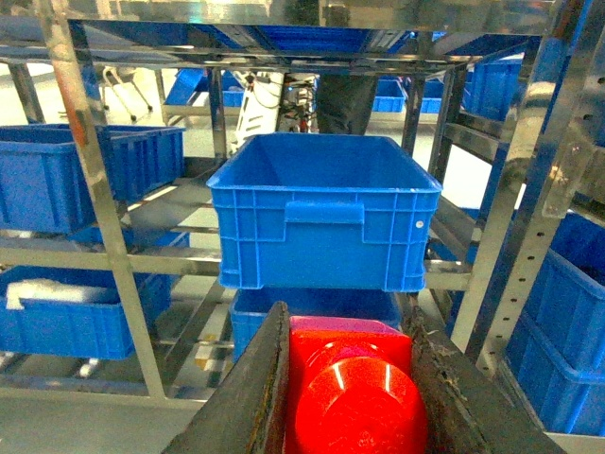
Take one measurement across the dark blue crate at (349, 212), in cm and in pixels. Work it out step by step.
Actual size ≈ 29.7 cm
Endpoints: (217, 210), (432, 214)
Apparent size = √((432 − 217)² + (214 − 210)²) = 215 px
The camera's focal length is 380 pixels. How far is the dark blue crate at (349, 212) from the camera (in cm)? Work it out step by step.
Distance from the camera = focal length × actual size ÷ apparent size = 380 × 29.7 ÷ 215 = 52.5 cm
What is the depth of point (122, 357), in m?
0.997
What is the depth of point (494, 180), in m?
0.602
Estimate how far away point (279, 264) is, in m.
0.553
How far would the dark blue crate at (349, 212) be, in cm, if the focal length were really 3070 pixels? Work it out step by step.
Distance from the camera = focal length × actual size ÷ apparent size = 3070 × 29.7 ÷ 215 = 424.1 cm
